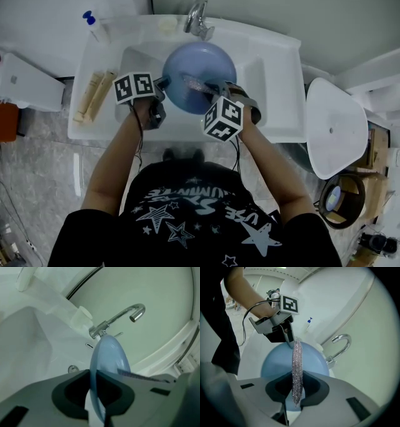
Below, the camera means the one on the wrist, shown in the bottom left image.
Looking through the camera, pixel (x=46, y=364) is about 0.206 m away.
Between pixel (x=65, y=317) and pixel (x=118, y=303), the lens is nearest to pixel (x=65, y=317).
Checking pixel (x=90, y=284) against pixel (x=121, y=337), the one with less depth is pixel (x=90, y=284).
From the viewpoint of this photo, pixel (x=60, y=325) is 0.206 m away.
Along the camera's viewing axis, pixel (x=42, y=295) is 0.155 m out.
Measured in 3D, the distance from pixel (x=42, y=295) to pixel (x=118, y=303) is 0.468 m.
